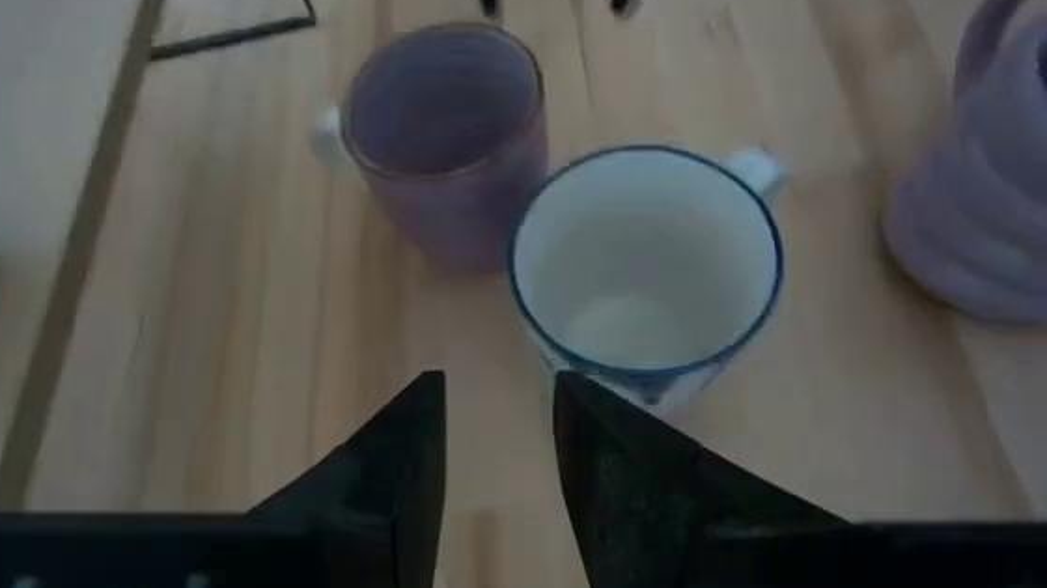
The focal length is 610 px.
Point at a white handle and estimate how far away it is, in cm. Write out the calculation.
Location: (751, 163)
Opposite edges: (738, 152), (777, 186)
Size in the image = √((777 − 738)² + (186 − 152)²) = 52 px
Real size ≈ 1.8 cm
Depth = focal length × real size / size in the image = 610 × 1.8 / 52 = 21.1 cm
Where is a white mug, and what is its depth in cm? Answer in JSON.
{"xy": [646, 266], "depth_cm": 26.4}
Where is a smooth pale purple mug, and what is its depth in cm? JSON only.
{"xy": [435, 126], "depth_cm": 29.5}
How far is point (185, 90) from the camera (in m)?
0.440
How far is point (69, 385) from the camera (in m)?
0.344
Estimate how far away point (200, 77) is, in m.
0.443
